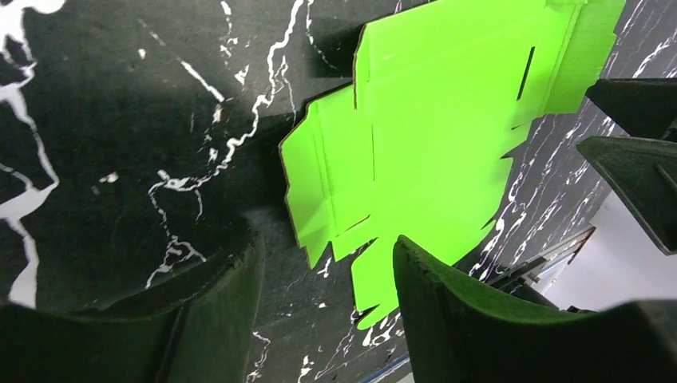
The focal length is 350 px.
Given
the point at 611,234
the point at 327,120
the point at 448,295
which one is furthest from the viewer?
the point at 611,234

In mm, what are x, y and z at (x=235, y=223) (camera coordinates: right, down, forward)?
(-41, 12, 145)

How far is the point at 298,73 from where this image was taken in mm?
125

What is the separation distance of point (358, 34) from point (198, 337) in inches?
4.47

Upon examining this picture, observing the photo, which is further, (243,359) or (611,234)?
(611,234)

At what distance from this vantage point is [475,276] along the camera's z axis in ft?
1.251

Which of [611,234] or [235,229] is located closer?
[235,229]

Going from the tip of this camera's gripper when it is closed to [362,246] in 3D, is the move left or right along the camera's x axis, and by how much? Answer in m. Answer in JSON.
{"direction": "right", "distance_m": 0.021}

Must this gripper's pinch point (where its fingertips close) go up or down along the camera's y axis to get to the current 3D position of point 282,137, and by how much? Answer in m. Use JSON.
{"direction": "up", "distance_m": 0.040}

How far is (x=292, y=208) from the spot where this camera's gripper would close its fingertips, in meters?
0.021

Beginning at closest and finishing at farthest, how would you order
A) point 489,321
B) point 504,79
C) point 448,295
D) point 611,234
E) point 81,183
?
point 489,321
point 448,295
point 81,183
point 504,79
point 611,234

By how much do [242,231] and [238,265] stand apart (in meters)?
0.047

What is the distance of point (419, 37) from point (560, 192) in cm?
35.3

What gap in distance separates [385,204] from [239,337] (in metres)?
0.117

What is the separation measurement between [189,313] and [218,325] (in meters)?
0.020

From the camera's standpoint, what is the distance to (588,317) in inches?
1.54

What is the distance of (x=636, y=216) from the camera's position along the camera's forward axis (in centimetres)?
20.4

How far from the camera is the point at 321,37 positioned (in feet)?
0.400

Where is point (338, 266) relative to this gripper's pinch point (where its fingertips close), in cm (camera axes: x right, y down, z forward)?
(0.6, 2.6, 5.9)

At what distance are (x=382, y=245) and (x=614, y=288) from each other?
64.9 centimetres

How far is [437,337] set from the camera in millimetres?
81

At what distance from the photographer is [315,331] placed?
235mm

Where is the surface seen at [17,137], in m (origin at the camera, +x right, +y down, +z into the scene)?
(-0.081, -0.015, 0.088)

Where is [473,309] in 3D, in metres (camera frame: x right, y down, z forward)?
(0.026, 0.021, 0.063)

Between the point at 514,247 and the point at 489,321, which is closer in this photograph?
the point at 489,321

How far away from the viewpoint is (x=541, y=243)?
48.4 centimetres

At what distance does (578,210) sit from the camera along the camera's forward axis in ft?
1.663
